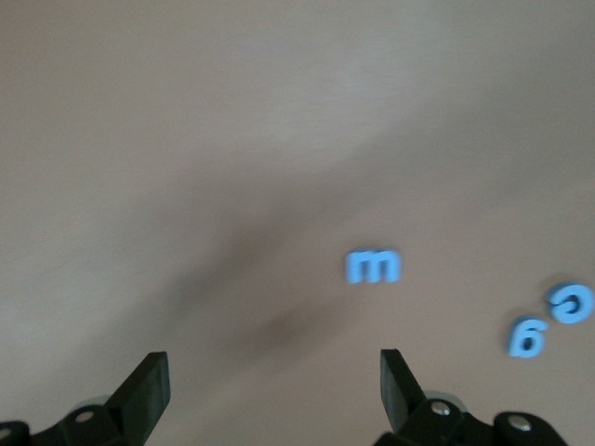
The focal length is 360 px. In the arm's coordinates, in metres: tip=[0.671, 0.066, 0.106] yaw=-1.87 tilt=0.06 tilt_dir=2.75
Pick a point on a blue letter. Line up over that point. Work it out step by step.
Blue letter: pixel (370, 260)
Where the gripper would land: (284, 279)
Error right in the picture ≈ 0.064 m
Error up in the picture ≈ 0.014 m
Picture right, in the arm's axes = (cos(yaw), sin(yaw)) = (cos(-1.87), sin(-1.87)) = (-0.295, -0.956)
Picture up, in the arm's axes = (-sin(yaw), cos(yaw)) = (0.956, -0.295)
Move = error right × picture right + error up × picture up = 0.064 × (-0.295, -0.956) + 0.014 × (0.956, -0.295) = (-0.005, -0.065) m
Target = tip + move = (0.671, 0.066) + (-0.005, -0.065) = (0.666, 0.001) m
Distance to move = √((-0.005)² + (-0.065)²) = 0.065 m
Lined up before moving (within 0.02 m)? 0.065 ≥ 0.02, so no
